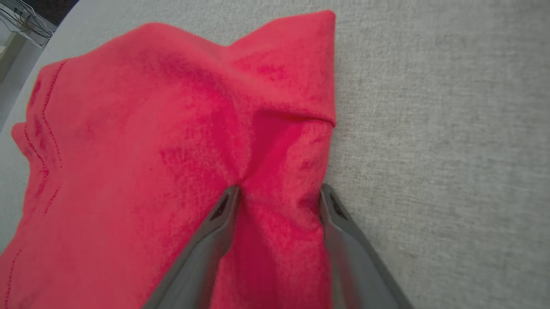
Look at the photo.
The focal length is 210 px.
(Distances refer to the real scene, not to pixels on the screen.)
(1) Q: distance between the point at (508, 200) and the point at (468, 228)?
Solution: 1.5 cm
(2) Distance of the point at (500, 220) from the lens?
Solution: 6.6 cm
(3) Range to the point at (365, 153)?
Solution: 8.7 cm
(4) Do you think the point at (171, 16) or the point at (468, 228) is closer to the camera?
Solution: the point at (468, 228)
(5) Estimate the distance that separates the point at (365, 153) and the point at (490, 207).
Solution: 4.4 cm
